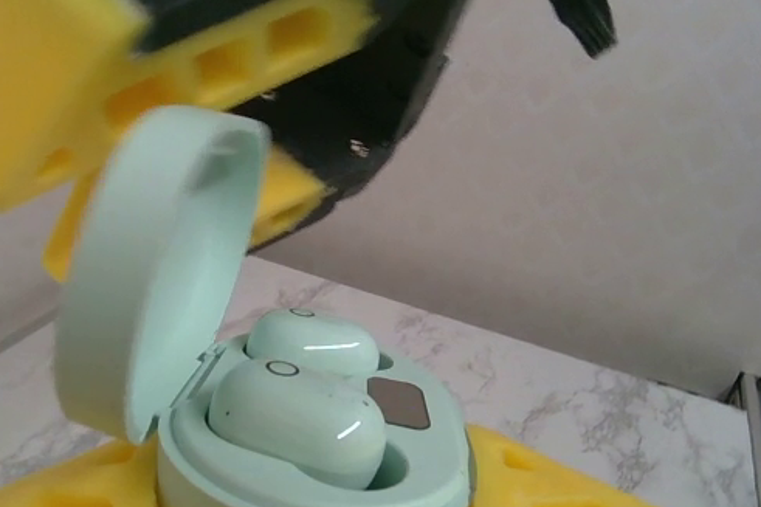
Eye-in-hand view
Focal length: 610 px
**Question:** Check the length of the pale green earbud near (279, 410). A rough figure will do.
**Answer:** roughly 2 cm

